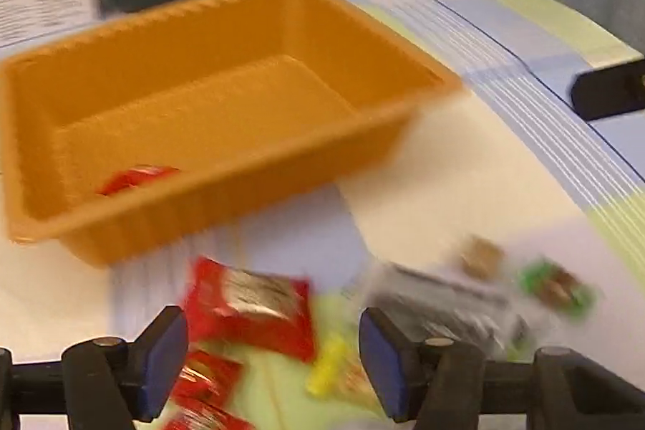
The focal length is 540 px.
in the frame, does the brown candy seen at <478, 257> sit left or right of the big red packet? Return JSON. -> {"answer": "right"}
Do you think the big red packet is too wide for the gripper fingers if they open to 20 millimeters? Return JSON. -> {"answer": true}
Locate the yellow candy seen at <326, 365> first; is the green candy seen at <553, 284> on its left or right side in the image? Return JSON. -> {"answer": "right"}
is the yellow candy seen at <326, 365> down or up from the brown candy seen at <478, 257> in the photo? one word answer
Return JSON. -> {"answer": "down"}
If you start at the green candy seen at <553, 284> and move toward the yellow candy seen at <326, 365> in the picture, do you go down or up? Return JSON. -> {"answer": "down"}
